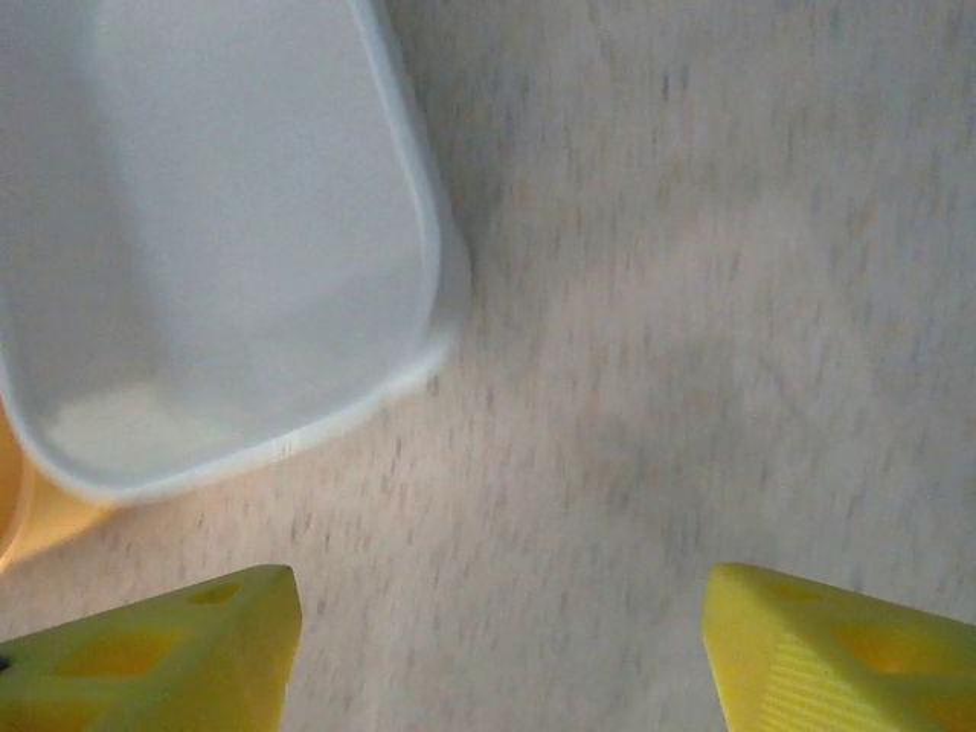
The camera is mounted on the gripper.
The white tray located at x=197, y=229 appears at a camera distance of 25cm.
In the plane at right angles to the fingers, the tool must move to align with the white tray located at x=197, y=229 by 13cm to the left and 2cm up.
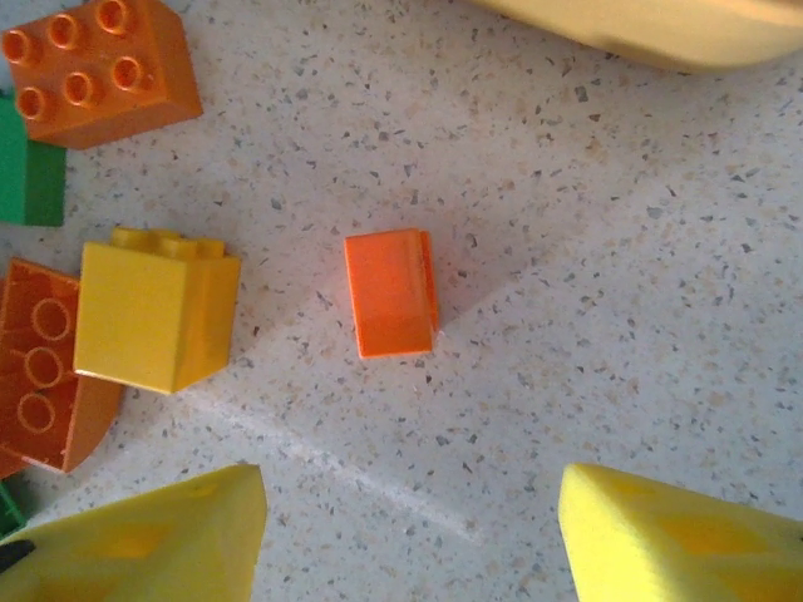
The small orange brick appears at a camera distance of 12cm.
In the plane at right angles to the fingers, the tool must move to align with the small orange brick by 0cm to the left and 2cm up.
